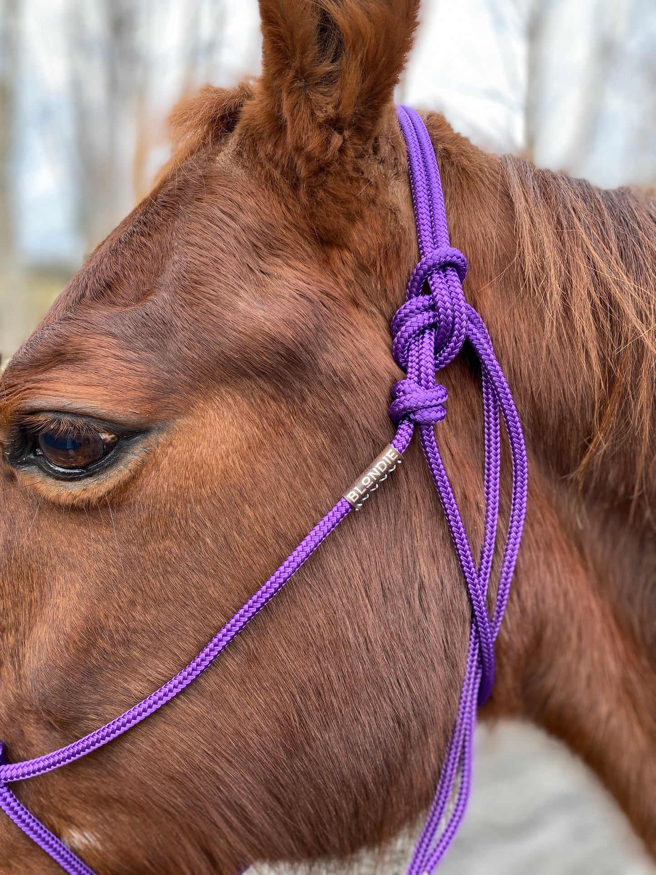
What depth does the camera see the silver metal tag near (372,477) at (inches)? Estimated at 17.2 inches.
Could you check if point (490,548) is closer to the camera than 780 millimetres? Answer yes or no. Yes
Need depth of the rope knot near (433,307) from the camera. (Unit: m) Approximately 0.444 metres.
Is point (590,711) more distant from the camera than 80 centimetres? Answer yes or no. No
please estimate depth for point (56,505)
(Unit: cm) Its depth is about 43.8 centimetres.
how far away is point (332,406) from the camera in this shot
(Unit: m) Around 0.443 metres.
